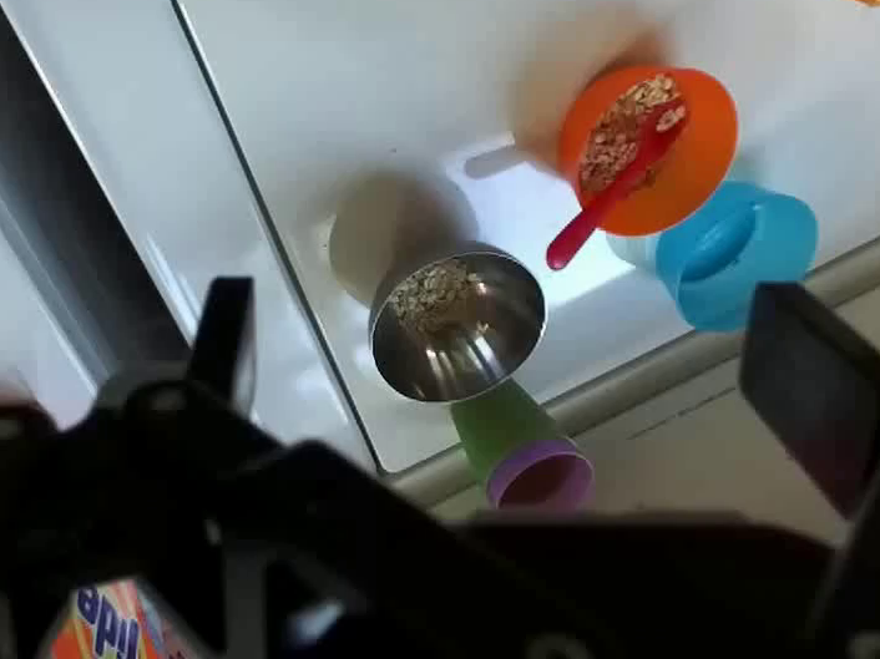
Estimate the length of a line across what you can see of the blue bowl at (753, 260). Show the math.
Physical size: about 11.6 cm
Edge pixels: (675, 302), (800, 201)
Size in pixels = sqrt((800 - 675)^2 + (302 - 201)^2) = 161 px
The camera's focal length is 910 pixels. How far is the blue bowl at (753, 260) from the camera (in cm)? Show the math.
Depth = focal length * physical size / size in pixels = 910 * 11.6 / 161 = 65.6 cm
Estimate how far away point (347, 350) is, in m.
0.654
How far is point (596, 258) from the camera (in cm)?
66.5
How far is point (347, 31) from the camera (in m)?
0.546
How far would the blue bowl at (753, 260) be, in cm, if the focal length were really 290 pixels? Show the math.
Depth = focal length * physical size / size in pixels = 290 * 11.6 / 161 = 20.9 cm
